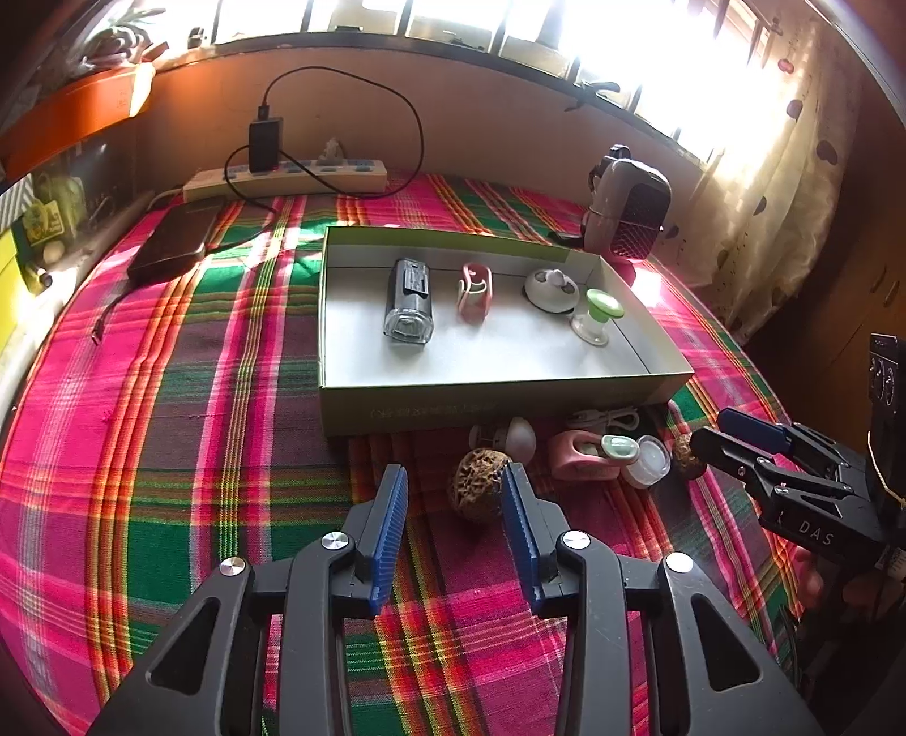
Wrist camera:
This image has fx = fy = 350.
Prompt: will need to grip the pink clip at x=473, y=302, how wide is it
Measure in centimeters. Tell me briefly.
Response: Around 2.3cm, I'd say.

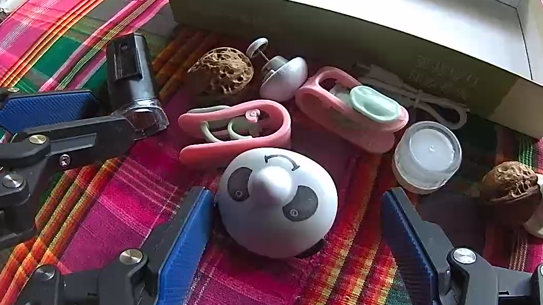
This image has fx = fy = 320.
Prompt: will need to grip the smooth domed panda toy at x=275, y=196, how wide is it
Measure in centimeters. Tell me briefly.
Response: Around 4.4cm, I'd say.

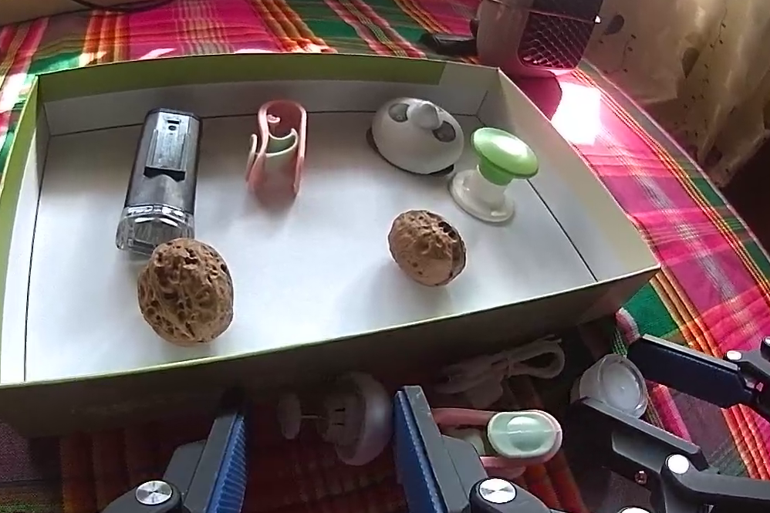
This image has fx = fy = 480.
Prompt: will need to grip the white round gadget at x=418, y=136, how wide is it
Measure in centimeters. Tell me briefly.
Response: Around 4.5cm, I'd say.

